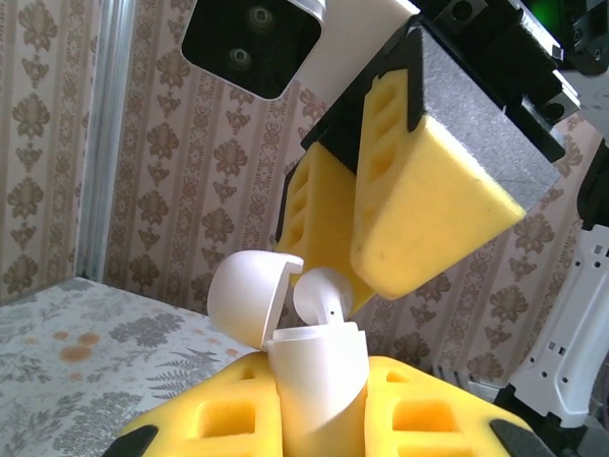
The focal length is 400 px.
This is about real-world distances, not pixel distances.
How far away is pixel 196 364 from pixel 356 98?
1.793 feet

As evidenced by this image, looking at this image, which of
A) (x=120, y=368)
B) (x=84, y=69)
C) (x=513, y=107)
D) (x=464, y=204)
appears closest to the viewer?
(x=464, y=204)

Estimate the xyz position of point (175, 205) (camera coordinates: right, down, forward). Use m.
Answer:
(-0.256, -0.046, 0.794)

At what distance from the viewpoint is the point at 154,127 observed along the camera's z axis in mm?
775

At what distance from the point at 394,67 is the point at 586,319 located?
0.378 meters

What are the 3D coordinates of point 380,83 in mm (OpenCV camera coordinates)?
(22, -42, 114)

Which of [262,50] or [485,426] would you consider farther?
[262,50]

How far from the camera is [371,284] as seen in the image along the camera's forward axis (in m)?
0.094

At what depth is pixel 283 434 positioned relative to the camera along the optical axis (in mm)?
78

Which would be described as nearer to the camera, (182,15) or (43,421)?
(43,421)

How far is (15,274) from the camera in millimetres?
687

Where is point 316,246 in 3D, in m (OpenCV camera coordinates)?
(0.004, 0.005, 0.118)

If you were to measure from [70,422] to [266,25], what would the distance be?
482mm

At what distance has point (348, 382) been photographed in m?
0.076

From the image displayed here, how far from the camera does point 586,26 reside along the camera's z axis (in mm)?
193

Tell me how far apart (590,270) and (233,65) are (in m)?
0.392

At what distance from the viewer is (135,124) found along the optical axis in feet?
2.561

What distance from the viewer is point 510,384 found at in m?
0.410

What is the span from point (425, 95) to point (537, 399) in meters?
0.413

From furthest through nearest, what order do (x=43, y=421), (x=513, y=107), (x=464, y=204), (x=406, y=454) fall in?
(x=43, y=421)
(x=513, y=107)
(x=464, y=204)
(x=406, y=454)

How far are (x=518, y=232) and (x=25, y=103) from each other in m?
0.833

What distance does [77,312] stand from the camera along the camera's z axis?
2.156 ft

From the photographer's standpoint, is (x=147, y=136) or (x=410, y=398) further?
(x=147, y=136)
